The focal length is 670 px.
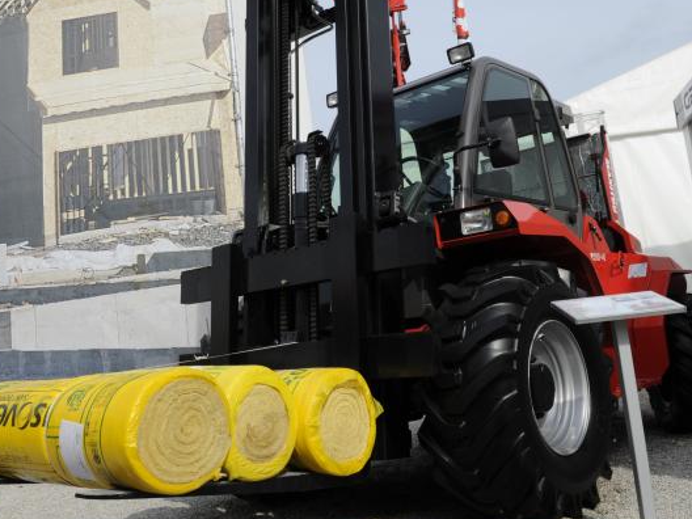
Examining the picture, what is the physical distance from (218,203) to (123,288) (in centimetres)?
272

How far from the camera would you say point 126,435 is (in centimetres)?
190

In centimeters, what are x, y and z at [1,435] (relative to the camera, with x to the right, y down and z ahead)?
(-119, 61, 235)

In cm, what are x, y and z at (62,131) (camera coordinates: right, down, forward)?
(-582, -262, 1387)

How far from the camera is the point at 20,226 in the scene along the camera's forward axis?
13.4 m

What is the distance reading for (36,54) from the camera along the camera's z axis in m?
14.3

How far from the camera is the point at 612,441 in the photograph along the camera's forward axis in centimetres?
340

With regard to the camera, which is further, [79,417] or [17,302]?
[17,302]

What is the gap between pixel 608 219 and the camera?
5043 millimetres

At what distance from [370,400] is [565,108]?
3.26 m

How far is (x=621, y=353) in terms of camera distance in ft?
9.42

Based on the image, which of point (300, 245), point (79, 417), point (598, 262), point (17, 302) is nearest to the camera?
point (79, 417)

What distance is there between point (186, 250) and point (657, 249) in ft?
26.6

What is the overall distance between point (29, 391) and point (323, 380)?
40.9 inches

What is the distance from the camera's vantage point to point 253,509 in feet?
12.3

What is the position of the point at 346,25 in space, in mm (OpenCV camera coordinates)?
(4, -1166, 3365)

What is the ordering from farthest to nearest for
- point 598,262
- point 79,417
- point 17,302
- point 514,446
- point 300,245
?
point 17,302
point 598,262
point 300,245
point 514,446
point 79,417

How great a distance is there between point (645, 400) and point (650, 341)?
3.12 meters

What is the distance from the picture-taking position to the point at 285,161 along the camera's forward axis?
3654 mm

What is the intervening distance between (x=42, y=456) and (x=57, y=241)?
12.2m

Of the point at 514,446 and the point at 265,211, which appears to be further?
the point at 265,211

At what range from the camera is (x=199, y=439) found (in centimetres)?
210
